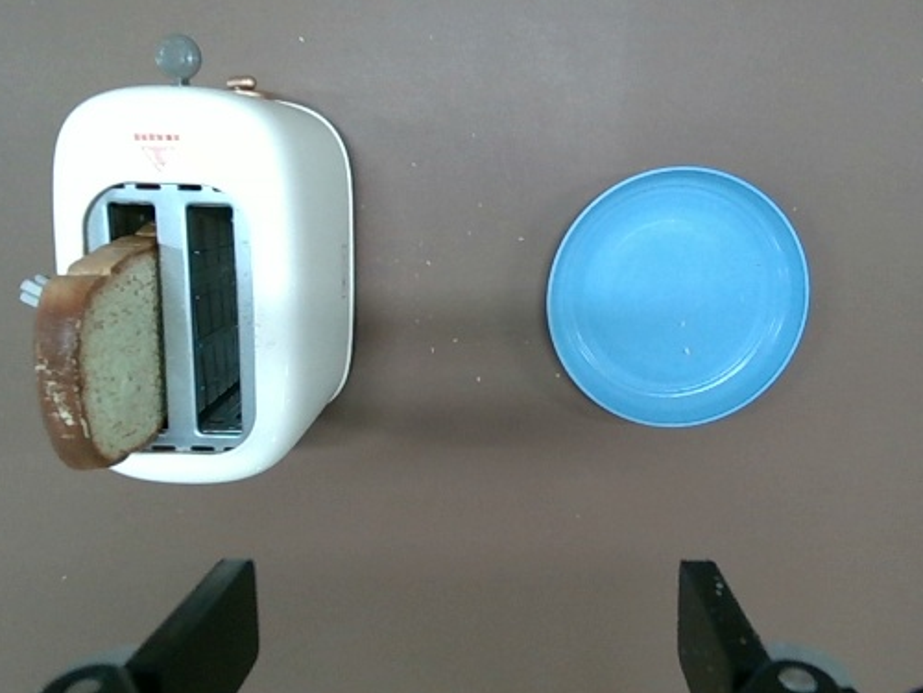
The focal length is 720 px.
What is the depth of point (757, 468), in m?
0.588
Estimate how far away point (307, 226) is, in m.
0.412
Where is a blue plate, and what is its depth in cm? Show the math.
Location: (680, 276)
Endpoints: (549, 296), (807, 296)
Span in pixels = 807 - 549 = 258 px
Physical span ≈ 19.6 cm
Depth = focal length × physical span / span in pixels = 720 × 19.6 / 258 = 54.7 cm
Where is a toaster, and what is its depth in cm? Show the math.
Location: (237, 170)
Endpoints: (197, 50), (211, 482)
Span in pixels = √((211 - 197)² + (482 - 50)²) = 432 px
Physical span ≈ 24.2 cm
Depth = focal length × physical span / span in pixels = 720 × 24.2 / 432 = 40.3 cm
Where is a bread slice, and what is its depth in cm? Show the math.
Location: (96, 328)
Endpoints: (94, 252), (104, 466)
Span in pixels = √((104 - 94)² + (466 - 252)²) = 214 px
Physical span ≈ 10.4 cm
Depth = focal length × physical span / span in pixels = 720 × 10.4 / 214 = 35.0 cm
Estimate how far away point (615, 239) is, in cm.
54.3
